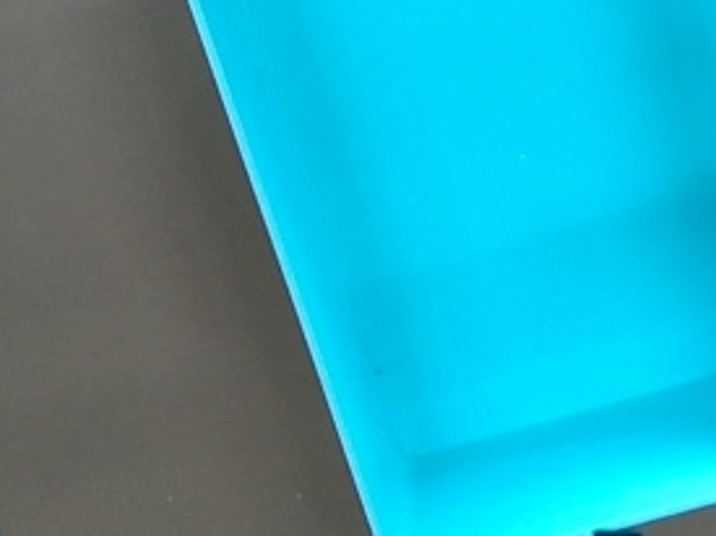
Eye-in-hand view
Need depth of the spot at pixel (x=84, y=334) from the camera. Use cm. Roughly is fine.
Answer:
56 centimeters.
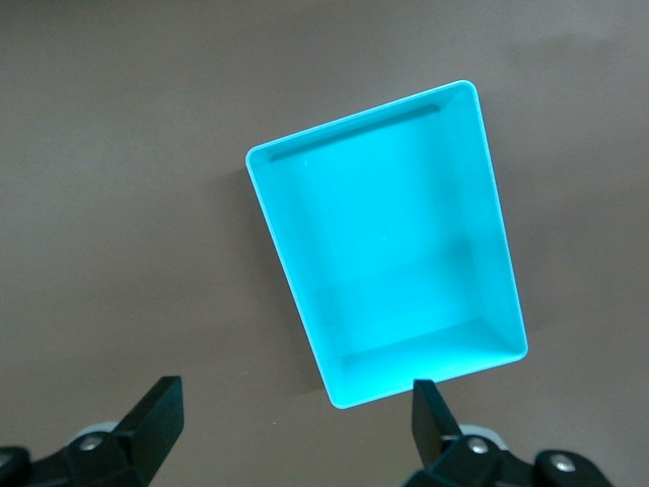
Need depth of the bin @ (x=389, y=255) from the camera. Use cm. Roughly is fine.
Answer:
53 centimeters.
